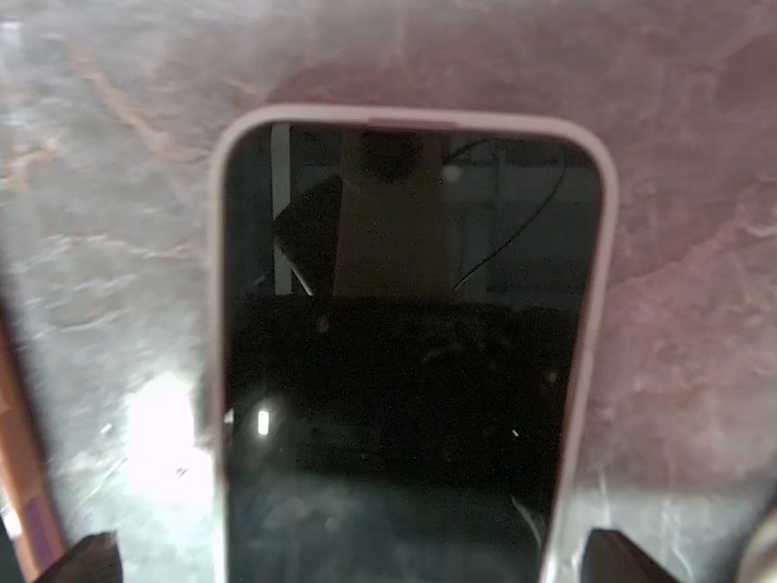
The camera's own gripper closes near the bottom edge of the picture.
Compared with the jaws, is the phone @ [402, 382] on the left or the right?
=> right
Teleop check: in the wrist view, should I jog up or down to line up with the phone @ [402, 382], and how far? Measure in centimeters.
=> 2.4 centimeters up
